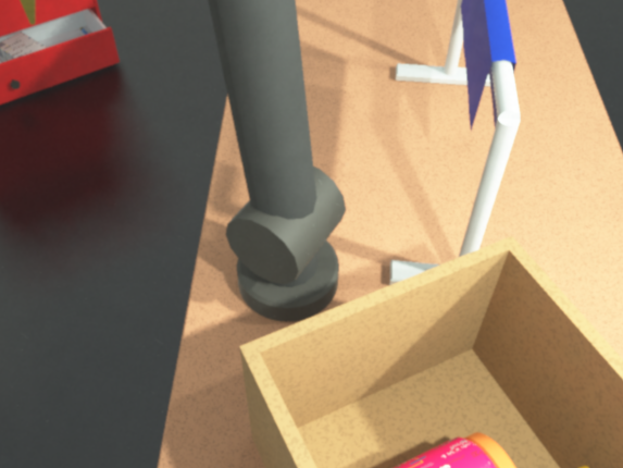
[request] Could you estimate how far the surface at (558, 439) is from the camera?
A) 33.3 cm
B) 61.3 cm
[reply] B
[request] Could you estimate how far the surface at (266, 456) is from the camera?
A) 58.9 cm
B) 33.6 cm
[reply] A
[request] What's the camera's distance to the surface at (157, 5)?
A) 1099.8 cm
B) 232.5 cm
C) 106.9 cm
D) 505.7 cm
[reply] B
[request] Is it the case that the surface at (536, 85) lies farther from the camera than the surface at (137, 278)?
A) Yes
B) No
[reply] B
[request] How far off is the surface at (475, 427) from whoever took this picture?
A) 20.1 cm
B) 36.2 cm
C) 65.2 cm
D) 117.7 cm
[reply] C
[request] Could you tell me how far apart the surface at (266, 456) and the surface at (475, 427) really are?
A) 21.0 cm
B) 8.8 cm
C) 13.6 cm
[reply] A
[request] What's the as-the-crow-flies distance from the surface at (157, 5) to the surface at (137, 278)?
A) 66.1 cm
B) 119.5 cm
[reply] B
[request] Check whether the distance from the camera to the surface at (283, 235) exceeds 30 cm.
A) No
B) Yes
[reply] B
